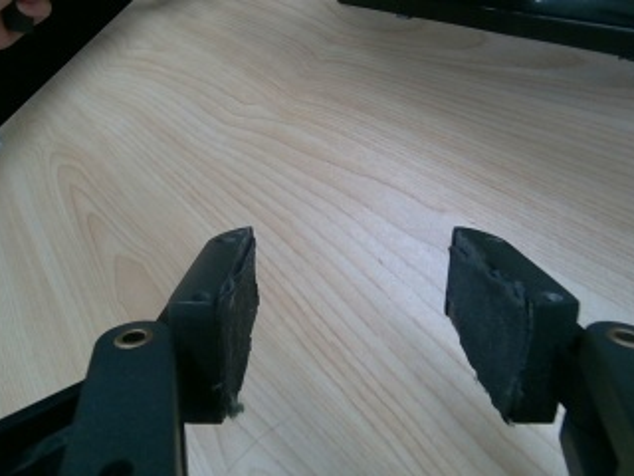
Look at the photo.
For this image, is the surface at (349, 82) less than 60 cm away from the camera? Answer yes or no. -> Yes.
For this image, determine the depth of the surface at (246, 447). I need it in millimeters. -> Roughly 170 mm.
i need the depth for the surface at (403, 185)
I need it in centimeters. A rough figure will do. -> Roughly 20 cm.
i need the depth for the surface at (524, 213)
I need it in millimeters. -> Roughly 169 mm.
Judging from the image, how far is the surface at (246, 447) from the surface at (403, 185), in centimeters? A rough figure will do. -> Roughly 13 cm.
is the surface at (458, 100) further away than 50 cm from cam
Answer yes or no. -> No.
